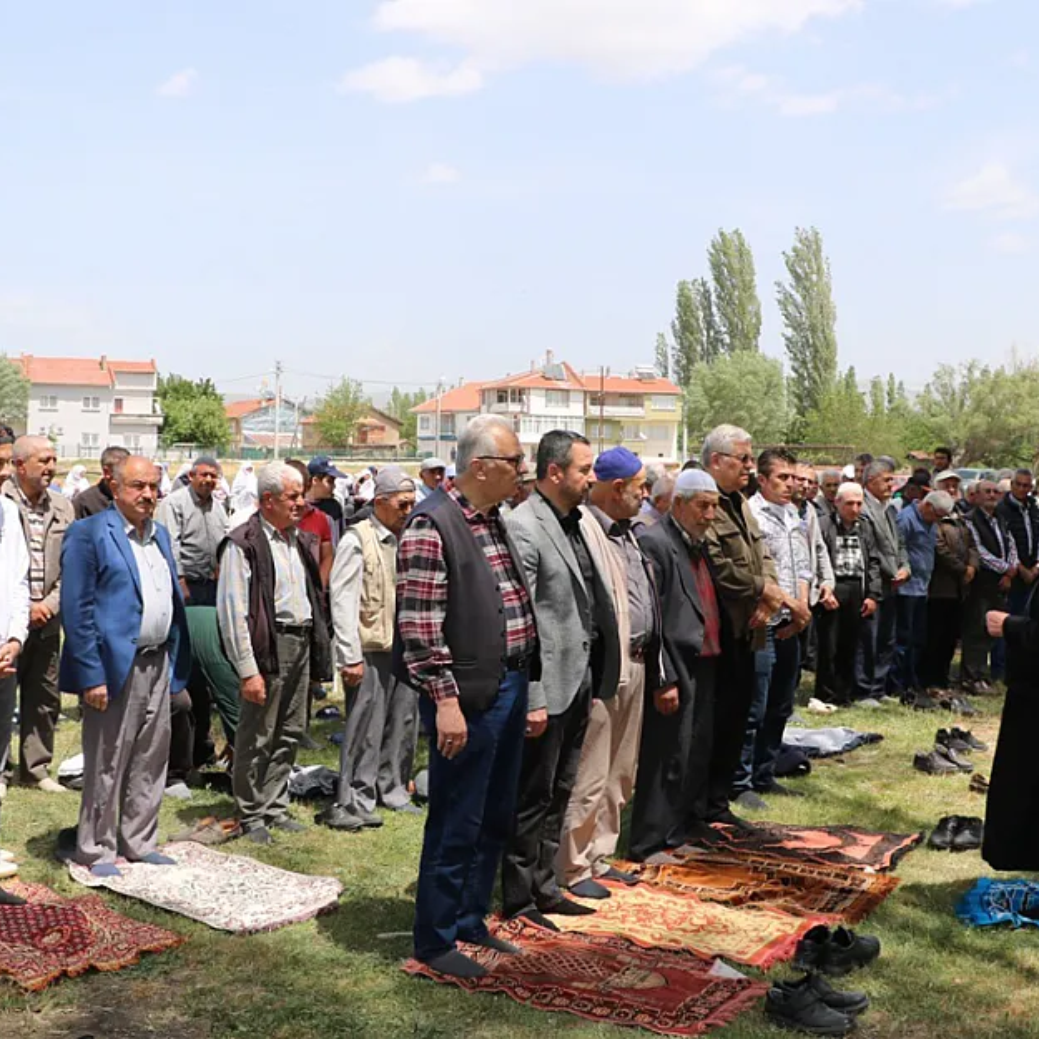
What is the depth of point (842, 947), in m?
5.465
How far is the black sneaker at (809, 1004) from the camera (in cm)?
485.5
